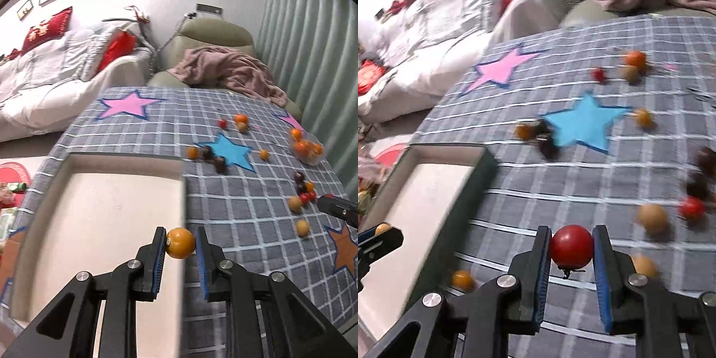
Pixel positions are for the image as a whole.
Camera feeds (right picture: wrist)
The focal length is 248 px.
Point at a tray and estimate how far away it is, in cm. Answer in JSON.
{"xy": [489, 159], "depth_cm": 30.7}
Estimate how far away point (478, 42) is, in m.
1.09
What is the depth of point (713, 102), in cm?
28.1
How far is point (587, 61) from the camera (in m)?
0.43
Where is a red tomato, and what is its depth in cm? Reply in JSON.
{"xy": [571, 246], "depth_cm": 10.2}
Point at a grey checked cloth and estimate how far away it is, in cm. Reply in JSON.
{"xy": [616, 155], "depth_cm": 27.5}
